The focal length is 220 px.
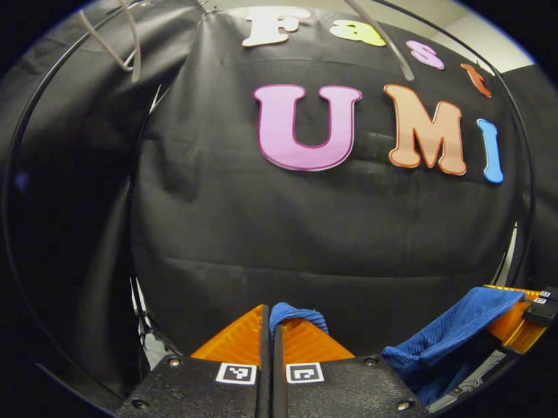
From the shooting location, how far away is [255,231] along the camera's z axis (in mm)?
525

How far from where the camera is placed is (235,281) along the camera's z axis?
0.521 metres

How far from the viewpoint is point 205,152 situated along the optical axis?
0.529 meters

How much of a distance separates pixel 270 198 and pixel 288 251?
0.156 metres

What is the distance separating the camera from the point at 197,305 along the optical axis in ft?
1.704

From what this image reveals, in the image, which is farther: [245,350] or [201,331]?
[201,331]

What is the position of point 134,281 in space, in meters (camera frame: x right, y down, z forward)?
(-0.452, 0.261, 0.520)

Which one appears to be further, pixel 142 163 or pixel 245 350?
pixel 142 163

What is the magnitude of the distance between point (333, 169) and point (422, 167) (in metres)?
0.278

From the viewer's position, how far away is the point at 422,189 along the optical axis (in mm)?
507

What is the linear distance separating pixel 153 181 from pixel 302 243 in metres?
0.442

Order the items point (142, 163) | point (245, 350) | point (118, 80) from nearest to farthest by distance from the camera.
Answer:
point (245, 350)
point (118, 80)
point (142, 163)

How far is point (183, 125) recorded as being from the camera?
1.705 ft

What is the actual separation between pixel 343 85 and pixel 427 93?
317 mm

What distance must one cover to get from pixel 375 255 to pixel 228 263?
38.8cm

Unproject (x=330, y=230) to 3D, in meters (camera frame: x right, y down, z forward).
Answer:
(0.130, 0.061, 0.522)

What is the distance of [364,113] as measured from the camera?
1.666ft

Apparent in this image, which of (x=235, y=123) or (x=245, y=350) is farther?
(x=235, y=123)

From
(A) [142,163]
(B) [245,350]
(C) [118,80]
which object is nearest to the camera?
(B) [245,350]

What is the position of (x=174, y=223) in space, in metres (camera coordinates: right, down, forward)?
(-0.276, 0.044, 0.515)

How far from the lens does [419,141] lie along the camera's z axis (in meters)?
0.484

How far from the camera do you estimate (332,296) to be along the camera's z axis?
20.49 inches

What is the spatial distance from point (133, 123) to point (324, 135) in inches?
20.77
